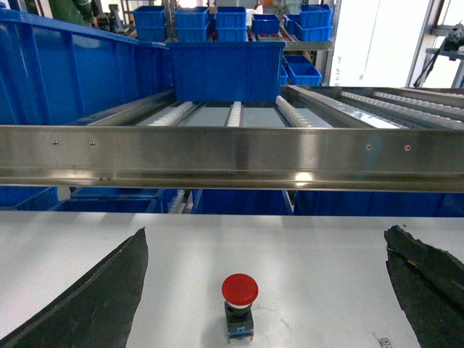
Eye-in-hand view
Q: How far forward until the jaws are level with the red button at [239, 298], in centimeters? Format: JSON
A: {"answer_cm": 11.8}
